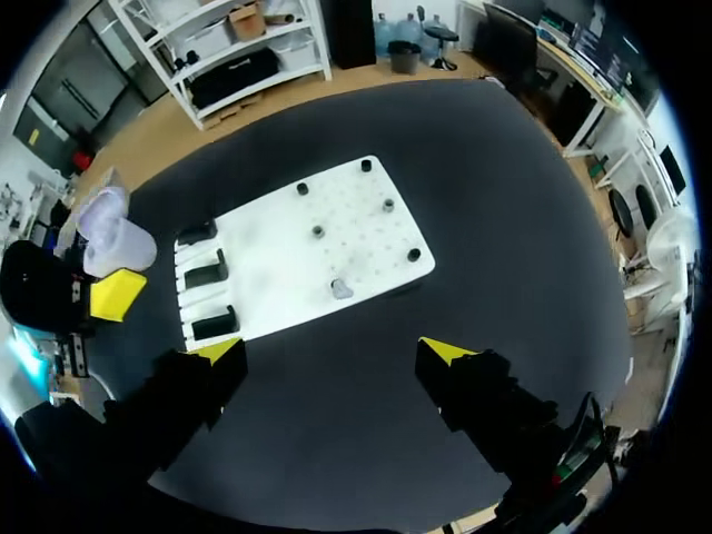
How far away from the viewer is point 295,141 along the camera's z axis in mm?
305

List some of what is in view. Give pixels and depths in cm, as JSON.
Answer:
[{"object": "earbud", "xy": [342, 289], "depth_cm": 19.5}]

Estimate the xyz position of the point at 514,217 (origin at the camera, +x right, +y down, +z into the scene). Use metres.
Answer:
(0.218, -0.053, 0.234)

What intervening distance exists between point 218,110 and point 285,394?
2119mm

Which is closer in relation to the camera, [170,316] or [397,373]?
[397,373]

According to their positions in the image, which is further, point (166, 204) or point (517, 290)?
point (166, 204)

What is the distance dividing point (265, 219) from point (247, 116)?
5.609 feet

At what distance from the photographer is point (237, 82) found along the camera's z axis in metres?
1.310

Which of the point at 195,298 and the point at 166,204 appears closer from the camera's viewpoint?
the point at 195,298

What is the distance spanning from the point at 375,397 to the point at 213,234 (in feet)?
0.841

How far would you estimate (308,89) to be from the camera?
4.822ft

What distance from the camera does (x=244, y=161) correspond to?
30.7 cm

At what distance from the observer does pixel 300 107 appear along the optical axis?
333 mm

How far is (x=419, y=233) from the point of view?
0.779 ft

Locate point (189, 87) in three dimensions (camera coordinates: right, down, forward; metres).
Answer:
(-1.222, -1.397, 1.213)

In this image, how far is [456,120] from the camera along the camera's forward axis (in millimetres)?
291

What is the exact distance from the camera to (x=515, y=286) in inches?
8.28

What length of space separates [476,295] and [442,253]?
0.193 ft
